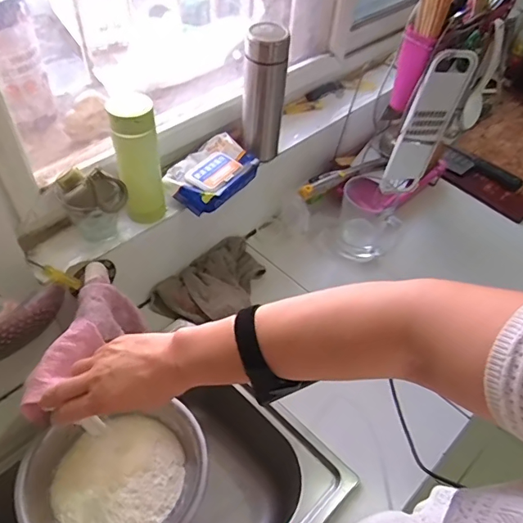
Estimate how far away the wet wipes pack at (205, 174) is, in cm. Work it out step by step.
Endpoints: (177, 202), (242, 148)
Real size ~ 14.3 cm
Apparent size = sqrt((242 - 177)**2 + (202 - 148)**2) = 85 px
Focal length ~ 460 px
Distance from the camera = focal length * real size / apparent size = 460 * 14.3 / 85 = 77.4 cm
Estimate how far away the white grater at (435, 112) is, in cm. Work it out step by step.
Endpoints: (462, 50), (390, 193)
Real size ~ 29.8 cm
Apparent size = sqrt((462 - 390)**2 + (193 - 50)**2) = 160 px
Distance from the camera = focal length * real size / apparent size = 460 * 29.8 / 160 = 85.7 cm
